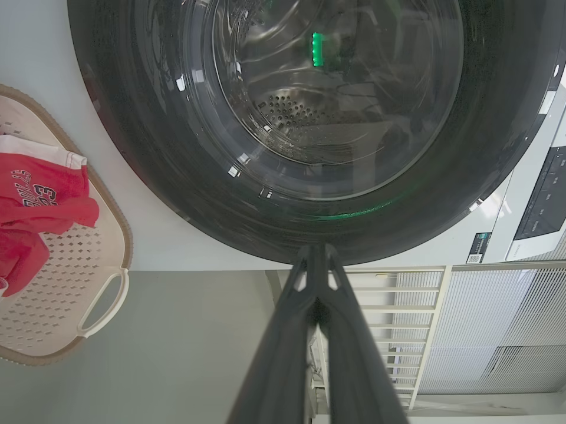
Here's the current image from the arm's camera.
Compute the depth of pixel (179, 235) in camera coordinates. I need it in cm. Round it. 47 centimetres.
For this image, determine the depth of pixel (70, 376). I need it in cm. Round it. 51 centimetres.
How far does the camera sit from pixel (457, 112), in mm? 285 millimetres.
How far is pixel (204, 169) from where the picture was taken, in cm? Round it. 36 centimetres.
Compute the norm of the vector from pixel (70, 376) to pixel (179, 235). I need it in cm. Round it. 31 centimetres.
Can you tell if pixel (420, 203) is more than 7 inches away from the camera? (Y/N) Y.
